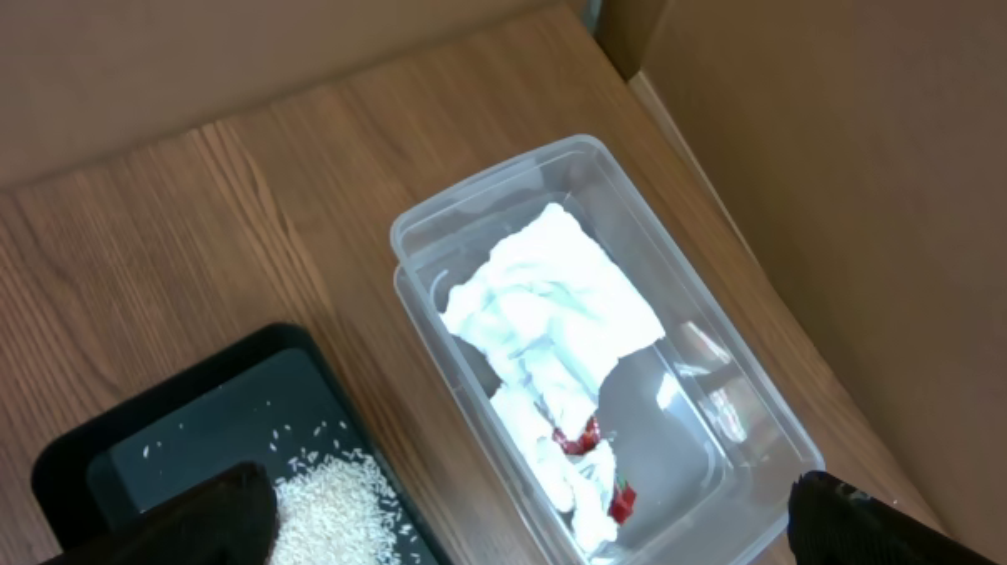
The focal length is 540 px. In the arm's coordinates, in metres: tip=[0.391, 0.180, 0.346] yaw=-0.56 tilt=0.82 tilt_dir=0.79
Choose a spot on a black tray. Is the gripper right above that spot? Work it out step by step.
Black tray: at (205, 419)
Where the gripper would land: (426, 490)
Gap right in the image ≈ -0.165 m
Gap up in the image ≈ 0.047 m
Image right, in the arm's axes = (cos(yaw), sin(yaw)) = (cos(-0.56), sin(-0.56)) = (0.847, -0.531)
Image up, in the arm's axes = (-sin(yaw), cos(yaw)) = (0.531, 0.847)
Move = gap right × image right + gap up × image up = -0.165 × (0.847, -0.531) + 0.047 × (0.531, 0.847) = (-0.115, 0.127) m
New position = tip + move = (0.391, 0.180) + (-0.115, 0.127) = (0.276, 0.307) m
Distance to move = √((-0.115)² + 0.127²) = 0.171 m
Lined up (within 0.02 m)? 0.171 ≥ 0.02, so no
